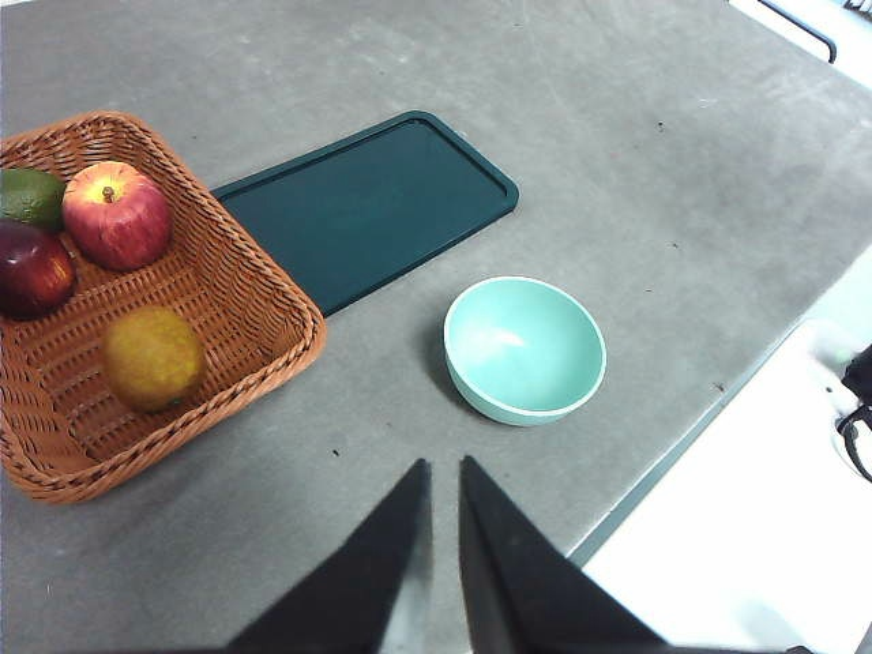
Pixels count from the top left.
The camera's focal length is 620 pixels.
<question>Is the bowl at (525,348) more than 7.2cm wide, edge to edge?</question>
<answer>Yes</answer>
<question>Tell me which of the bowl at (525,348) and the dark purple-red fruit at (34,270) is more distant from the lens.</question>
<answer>bowl</answer>
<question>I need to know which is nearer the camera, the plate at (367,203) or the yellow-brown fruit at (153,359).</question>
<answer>yellow-brown fruit</answer>
